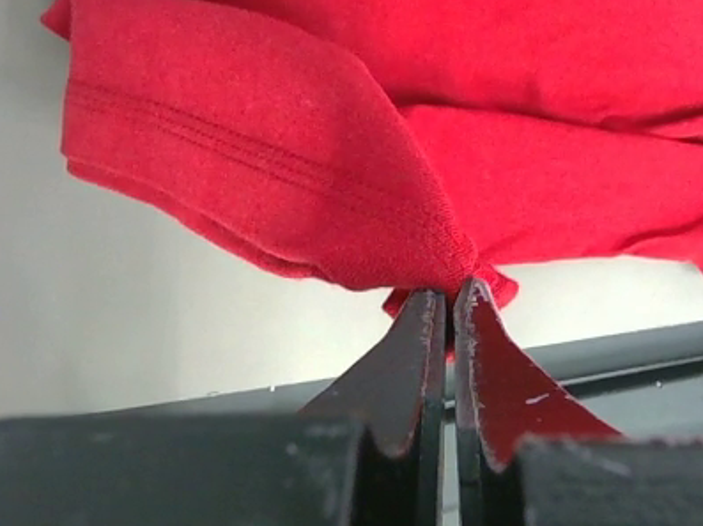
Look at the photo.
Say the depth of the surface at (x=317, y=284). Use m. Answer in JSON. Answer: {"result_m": 0.348}
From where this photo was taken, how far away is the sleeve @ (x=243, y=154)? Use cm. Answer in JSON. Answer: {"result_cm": 19.2}
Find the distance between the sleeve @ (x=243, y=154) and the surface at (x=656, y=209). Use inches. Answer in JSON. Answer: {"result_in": 10.2}
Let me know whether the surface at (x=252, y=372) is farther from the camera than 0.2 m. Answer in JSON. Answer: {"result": true}
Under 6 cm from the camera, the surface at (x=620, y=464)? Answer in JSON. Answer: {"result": true}
